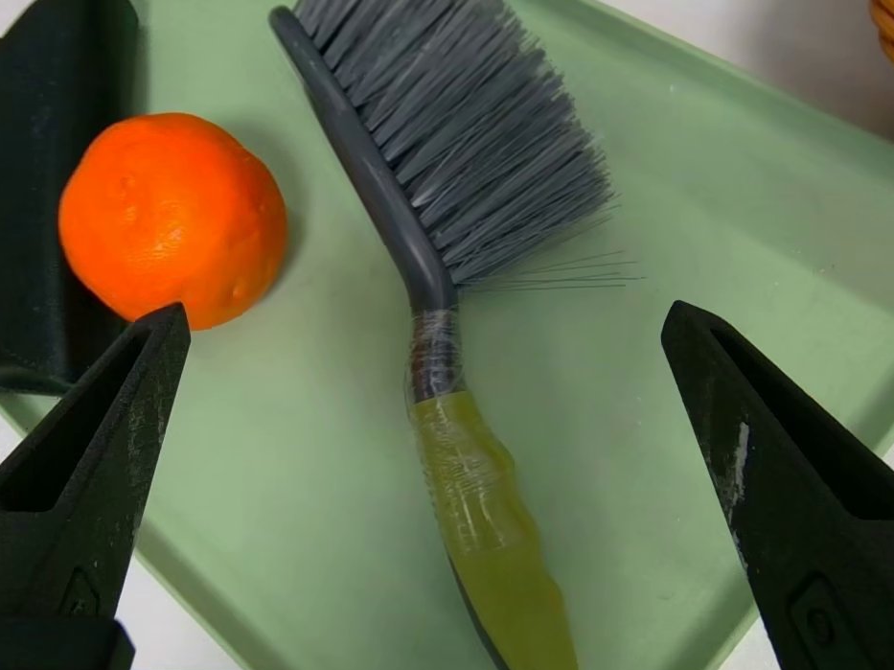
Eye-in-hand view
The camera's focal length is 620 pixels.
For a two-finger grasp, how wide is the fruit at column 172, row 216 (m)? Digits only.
0.073
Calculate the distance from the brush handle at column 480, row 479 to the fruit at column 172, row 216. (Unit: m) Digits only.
0.123
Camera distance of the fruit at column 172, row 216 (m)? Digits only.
0.187
